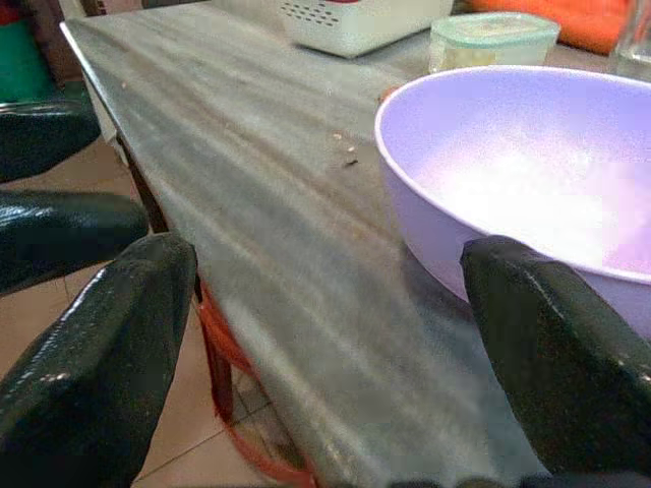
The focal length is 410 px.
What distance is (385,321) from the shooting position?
0.526ft

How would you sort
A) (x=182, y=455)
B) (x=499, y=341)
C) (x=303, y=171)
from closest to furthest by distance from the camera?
(x=499, y=341) → (x=303, y=171) → (x=182, y=455)

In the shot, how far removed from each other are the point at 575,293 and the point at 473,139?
0.14m

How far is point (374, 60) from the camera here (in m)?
0.38

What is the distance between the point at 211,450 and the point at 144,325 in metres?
0.90

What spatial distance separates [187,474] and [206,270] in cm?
79.8

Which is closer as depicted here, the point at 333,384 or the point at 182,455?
the point at 333,384

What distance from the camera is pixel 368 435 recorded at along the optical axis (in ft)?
0.42

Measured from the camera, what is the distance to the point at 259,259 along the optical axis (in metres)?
0.19

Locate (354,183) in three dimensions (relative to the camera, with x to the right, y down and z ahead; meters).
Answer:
(0.018, -0.031, 0.233)

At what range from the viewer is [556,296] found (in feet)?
0.22

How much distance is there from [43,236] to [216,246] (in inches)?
3.83

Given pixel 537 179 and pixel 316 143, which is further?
pixel 316 143

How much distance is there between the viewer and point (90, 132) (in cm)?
16.7

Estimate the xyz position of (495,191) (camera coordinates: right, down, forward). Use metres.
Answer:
(0.083, -0.022, 0.197)

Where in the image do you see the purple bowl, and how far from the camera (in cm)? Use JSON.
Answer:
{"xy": [539, 183], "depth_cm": 19.5}

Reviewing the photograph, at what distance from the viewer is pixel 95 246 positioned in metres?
0.11

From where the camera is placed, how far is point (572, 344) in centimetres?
6.2
